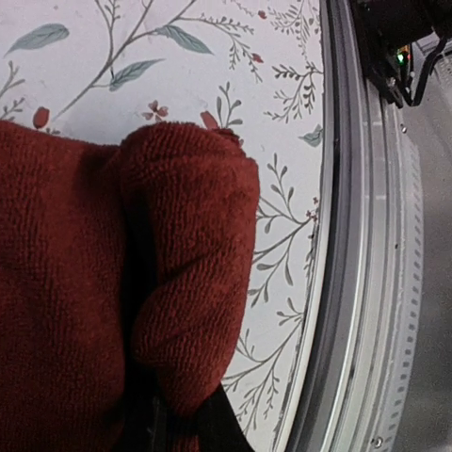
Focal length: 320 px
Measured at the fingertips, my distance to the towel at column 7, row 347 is 55 mm.
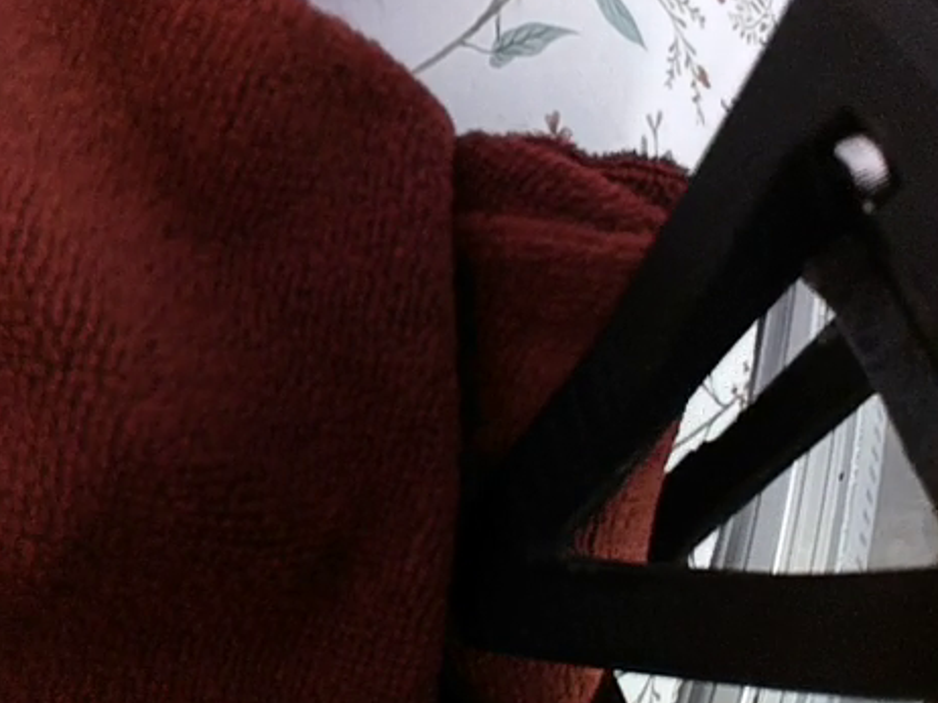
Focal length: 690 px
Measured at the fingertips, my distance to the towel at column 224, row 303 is 72 mm.
